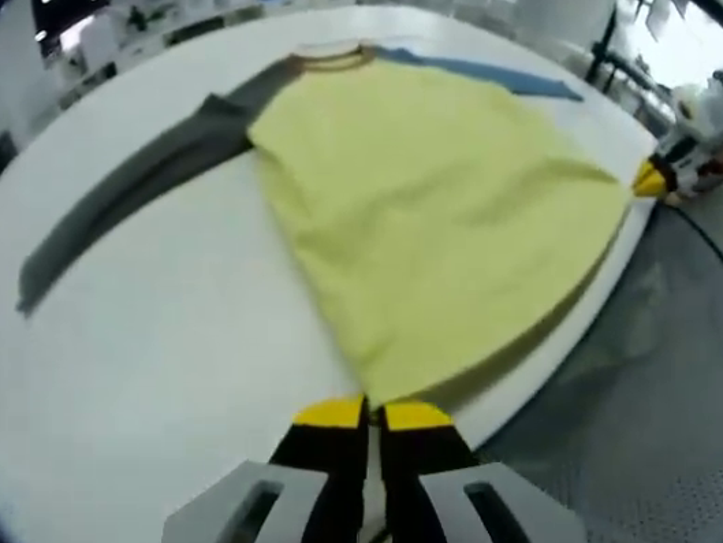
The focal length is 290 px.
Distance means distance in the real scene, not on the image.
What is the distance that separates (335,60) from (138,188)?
0.32 metres

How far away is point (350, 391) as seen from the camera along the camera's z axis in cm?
12.9

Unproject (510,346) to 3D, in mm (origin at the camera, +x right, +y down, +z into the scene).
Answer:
(80, 40, 138)

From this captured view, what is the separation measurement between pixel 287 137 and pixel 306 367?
189 mm

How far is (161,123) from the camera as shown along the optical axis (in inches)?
10.56

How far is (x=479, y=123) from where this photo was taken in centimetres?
25.1

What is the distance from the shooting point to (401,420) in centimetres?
9.2

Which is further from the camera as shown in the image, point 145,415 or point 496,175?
point 496,175

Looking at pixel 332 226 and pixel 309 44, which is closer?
pixel 332 226

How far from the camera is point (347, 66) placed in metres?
0.33

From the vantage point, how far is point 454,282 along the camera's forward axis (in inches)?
6.14

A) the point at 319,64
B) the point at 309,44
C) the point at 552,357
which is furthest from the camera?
the point at 309,44

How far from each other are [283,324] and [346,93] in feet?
0.85

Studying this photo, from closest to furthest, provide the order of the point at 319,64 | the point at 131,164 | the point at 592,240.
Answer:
the point at 592,240 < the point at 131,164 < the point at 319,64

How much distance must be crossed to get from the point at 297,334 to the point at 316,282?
3.0cm

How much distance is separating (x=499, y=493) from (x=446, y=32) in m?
0.89

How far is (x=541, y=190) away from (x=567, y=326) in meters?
0.12

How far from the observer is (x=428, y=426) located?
8.7cm

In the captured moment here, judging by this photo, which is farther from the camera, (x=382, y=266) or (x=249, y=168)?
(x=249, y=168)

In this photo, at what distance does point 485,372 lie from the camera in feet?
0.43

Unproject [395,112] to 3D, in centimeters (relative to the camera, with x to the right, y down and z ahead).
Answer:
(3.3, -15.6, 25.3)

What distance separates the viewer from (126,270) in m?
0.16

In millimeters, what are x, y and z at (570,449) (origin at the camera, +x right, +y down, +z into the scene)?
(119, 101, 109)
